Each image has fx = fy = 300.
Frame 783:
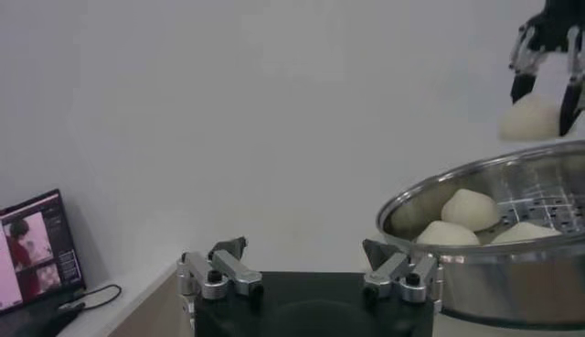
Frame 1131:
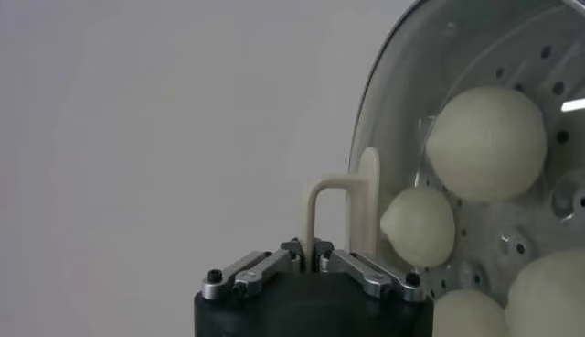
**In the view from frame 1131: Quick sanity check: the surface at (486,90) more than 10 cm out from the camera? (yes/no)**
Yes

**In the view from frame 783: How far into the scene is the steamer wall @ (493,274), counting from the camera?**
It's roughly 24.7 cm from the lens.

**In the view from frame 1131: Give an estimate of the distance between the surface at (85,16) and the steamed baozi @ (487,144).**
Best guess: 54.0 cm.

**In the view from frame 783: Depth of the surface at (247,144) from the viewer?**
Maybe 67.6 cm.

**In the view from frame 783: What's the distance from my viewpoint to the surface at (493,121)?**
Looks like 61.4 cm.

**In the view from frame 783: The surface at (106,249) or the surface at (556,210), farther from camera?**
The surface at (106,249) is further away.

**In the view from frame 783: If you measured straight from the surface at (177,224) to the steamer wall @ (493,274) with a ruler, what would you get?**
They're about 64.3 cm apart.

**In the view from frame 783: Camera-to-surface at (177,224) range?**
Close to 71.2 cm.

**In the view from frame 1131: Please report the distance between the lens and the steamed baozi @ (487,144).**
Estimated at 18.0 cm.

